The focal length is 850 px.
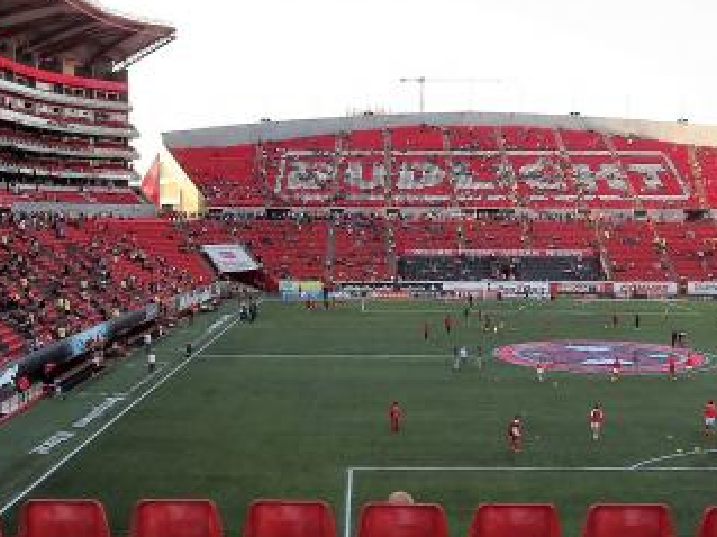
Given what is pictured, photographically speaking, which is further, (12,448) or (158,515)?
(12,448)

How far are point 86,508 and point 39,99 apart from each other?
256ft

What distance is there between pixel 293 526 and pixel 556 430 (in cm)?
2107

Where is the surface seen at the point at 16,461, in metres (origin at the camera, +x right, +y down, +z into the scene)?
(-9.66, 5.46, 24.33)

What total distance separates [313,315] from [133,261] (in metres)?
13.6

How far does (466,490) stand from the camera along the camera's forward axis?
21262 millimetres

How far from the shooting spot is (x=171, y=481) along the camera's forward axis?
2193cm

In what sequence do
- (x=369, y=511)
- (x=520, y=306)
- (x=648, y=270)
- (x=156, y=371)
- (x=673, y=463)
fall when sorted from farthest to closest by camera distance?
(x=648, y=270) > (x=520, y=306) > (x=156, y=371) > (x=673, y=463) > (x=369, y=511)

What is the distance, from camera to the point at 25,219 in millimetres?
55700

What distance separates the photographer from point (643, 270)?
7544 cm

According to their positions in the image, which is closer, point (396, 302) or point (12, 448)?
point (12, 448)

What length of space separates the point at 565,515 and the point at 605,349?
26.3 metres

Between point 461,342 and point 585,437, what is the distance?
63.3 feet

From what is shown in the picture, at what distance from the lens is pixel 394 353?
139 feet

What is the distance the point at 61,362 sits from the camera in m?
35.9

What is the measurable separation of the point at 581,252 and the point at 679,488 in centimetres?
5907

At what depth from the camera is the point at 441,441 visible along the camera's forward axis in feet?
85.7

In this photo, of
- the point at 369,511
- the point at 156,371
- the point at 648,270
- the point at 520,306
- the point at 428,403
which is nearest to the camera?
the point at 369,511

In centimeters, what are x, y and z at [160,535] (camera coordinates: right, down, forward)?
(-178, 240, 774)

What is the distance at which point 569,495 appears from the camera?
21.0 m

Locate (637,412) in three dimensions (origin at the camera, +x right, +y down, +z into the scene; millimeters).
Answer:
(9755, 5020, 29925)

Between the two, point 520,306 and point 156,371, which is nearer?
point 156,371

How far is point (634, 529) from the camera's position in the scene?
7.63 metres
